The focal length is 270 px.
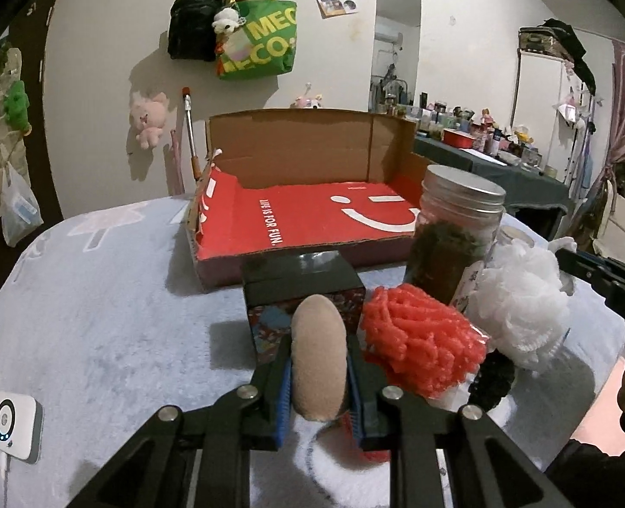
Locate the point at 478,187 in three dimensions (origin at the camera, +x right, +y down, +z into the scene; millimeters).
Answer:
(97, -41, 131)

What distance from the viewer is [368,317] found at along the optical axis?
5.89 inches

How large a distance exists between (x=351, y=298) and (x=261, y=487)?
12.3cm

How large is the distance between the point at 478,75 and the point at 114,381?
214.5 centimetres

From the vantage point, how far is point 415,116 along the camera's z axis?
1264 mm

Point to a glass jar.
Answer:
[457, 234]

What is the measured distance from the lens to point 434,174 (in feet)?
0.474

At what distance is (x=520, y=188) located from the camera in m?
0.940

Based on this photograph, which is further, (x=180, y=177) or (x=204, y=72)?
(x=180, y=177)

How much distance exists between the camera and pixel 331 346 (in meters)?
0.094

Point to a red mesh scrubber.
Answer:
[422, 339]

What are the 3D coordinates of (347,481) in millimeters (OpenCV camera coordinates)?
(19, 124, 105)

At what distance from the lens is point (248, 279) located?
0.149 metres

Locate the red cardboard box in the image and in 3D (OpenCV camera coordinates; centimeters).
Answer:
[301, 217], at (-1.5, -4.9, 35.6)

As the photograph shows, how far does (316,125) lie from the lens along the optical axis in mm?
417

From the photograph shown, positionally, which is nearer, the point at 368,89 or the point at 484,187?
the point at 484,187

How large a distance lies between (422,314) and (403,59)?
5.158 feet

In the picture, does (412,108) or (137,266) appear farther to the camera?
(412,108)

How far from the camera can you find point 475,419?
5.4 cm

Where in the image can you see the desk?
[102,321]

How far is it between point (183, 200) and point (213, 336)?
30.8 cm
